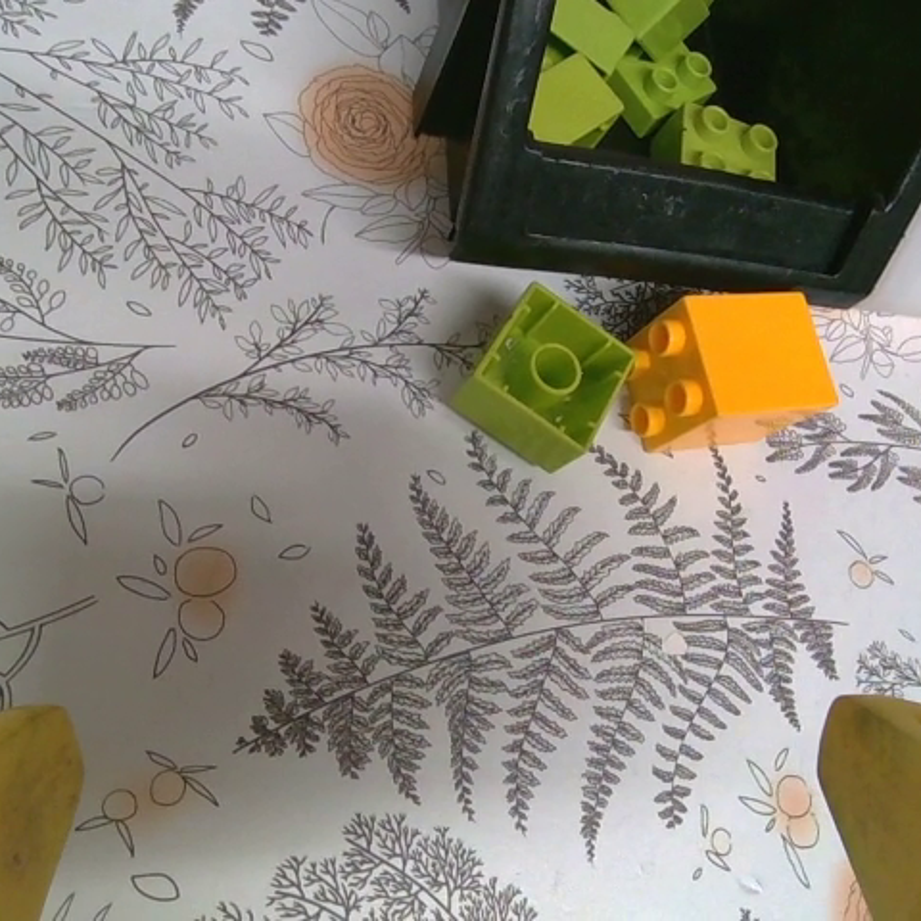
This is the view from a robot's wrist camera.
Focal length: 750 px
the black bin located at (661, 213) offset left or right of the gripper	5.2 centimeters right
gripper advance to level with the orange-yellow lego located at (726, 371)	10.2 centimeters
the green lego located at (545, 373) left-right offset relative to the gripper	2.5 centimeters right
the black bin located at (661, 213) ahead of fingertips along the gripper's axis	11.7 centimeters
TCP line-up move for the orange-yellow lego located at (726, 371)	6.8 centimeters right, 1.3 centimeters up
the black bin located at (661, 213) up/down offset (gripper frame)	4.7 centimeters up
Image-frame vertical shift to point the jaws at the green lego located at (545, 373)	up
